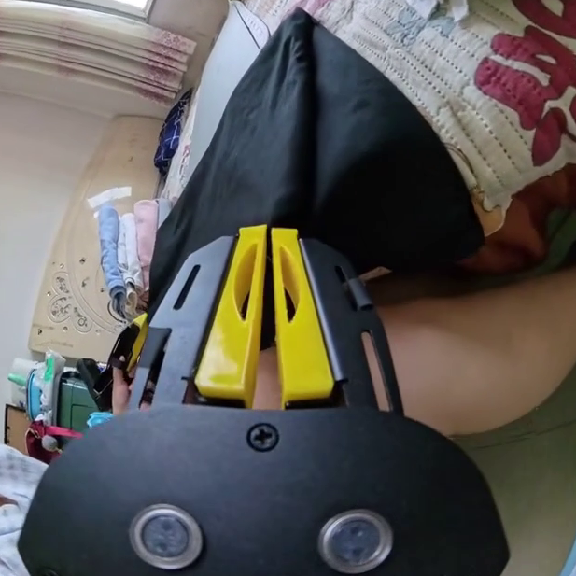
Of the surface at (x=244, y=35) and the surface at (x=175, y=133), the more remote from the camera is the surface at (x=175, y=133).
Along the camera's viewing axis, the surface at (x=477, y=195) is 163 millimeters out.
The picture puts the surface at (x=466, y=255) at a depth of 187 millimeters.
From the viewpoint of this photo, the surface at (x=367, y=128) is 191 millimeters away.
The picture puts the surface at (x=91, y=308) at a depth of 1419 millimeters.
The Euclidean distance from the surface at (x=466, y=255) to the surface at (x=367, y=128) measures 134 millimeters.
